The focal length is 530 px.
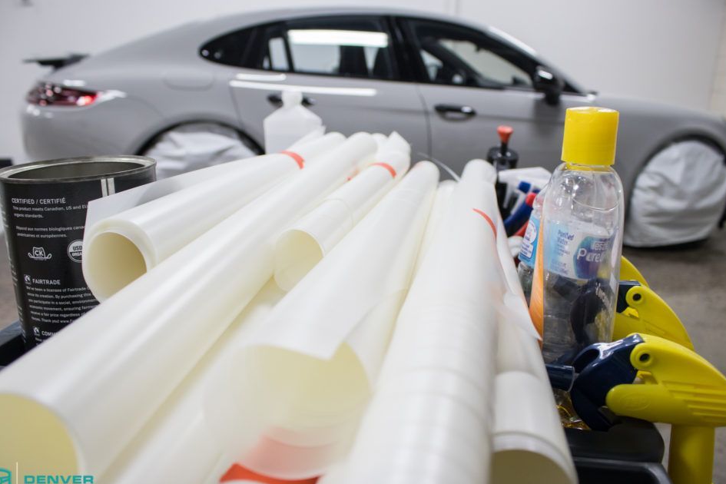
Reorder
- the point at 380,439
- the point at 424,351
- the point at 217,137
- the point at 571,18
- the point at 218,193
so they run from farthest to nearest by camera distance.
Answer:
the point at 571,18
the point at 217,137
the point at 218,193
the point at 424,351
the point at 380,439

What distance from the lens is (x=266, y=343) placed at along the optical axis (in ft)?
1.08

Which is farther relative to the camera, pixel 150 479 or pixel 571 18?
pixel 571 18

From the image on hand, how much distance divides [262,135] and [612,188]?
7.66ft

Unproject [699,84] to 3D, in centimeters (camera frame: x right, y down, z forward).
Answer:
(314, -146, 493)

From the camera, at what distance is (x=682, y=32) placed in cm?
473

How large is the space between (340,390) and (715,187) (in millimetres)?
3385

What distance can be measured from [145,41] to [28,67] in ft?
9.53

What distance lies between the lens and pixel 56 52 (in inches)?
192

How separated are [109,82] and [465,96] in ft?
5.99

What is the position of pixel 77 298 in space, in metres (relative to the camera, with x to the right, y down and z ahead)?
(-0.33, 0.07, 0.62)

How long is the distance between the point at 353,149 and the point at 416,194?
0.67 ft

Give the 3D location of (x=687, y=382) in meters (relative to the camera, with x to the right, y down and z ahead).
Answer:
(0.34, 0.15, 0.54)

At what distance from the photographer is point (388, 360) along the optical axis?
389 mm

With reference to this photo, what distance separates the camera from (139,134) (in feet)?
8.98

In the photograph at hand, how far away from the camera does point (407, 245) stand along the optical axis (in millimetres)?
593

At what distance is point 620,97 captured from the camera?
9.83 feet

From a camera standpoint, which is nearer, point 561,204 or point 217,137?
point 561,204

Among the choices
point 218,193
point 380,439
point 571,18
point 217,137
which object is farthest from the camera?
point 571,18

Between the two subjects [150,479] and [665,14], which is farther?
[665,14]

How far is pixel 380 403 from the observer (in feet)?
1.12

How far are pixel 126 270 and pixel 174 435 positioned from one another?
9.9 inches

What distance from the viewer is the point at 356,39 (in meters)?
2.89
